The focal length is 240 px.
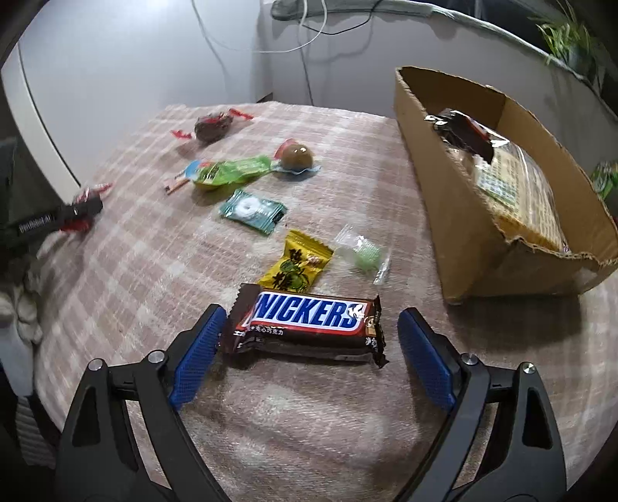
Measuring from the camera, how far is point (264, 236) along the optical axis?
14.9 cm

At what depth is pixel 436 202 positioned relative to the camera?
125mm

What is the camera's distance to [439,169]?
4.37 inches

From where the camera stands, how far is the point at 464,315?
109 mm

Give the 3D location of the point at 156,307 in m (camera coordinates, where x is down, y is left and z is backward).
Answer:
(0.039, 0.095, -0.121)

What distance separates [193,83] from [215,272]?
0.477 meters

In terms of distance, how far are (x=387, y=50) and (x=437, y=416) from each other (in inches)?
26.44

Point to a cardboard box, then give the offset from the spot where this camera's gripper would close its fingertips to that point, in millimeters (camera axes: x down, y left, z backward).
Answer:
[444, 185], offset (-67, -68, 23)

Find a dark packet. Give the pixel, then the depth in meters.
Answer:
(464,129), 0.092 meters

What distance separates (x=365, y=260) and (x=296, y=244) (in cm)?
4.0

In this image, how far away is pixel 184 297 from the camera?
125mm

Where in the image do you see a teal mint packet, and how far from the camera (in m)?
[253, 211], 0.156 m

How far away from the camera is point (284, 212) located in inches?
6.24

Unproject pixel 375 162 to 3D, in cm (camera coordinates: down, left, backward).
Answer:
(-6.8, -5.4, -18.7)

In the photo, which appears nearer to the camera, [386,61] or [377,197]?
[377,197]

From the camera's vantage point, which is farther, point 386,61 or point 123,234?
point 386,61

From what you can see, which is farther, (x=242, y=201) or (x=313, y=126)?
(x=313, y=126)

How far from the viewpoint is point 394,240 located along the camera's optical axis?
0.141 m

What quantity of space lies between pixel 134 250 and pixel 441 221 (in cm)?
21.4

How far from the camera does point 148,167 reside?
21.8cm

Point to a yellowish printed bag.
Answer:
[514,185]

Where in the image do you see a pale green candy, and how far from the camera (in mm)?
(365,253), 134 mm

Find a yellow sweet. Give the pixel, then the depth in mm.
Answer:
[296,267], 124 mm
